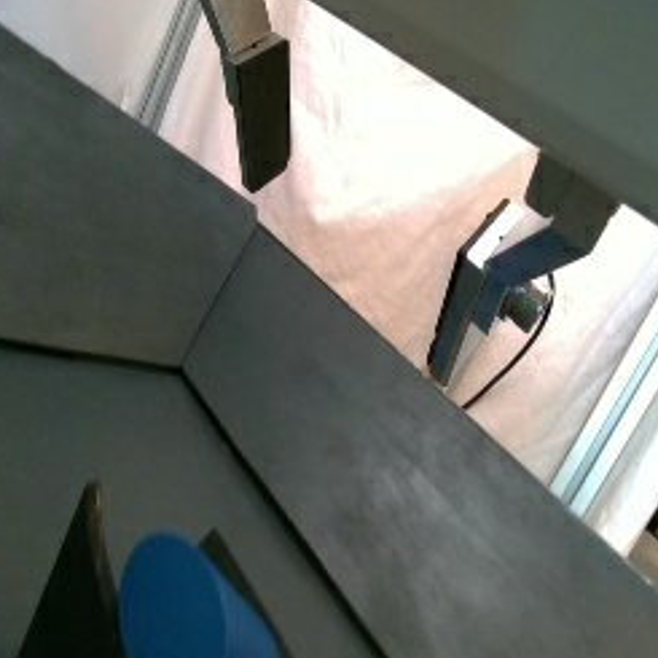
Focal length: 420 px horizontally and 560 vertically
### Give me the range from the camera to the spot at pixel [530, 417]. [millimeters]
513 millimeters.

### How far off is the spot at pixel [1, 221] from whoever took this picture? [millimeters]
335 millimeters.

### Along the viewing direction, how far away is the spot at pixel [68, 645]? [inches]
6.6 inches.

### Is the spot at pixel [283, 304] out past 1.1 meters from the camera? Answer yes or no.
No.

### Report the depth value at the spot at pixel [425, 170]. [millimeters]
599 millimeters.

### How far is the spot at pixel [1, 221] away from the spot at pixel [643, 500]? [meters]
0.625 meters.

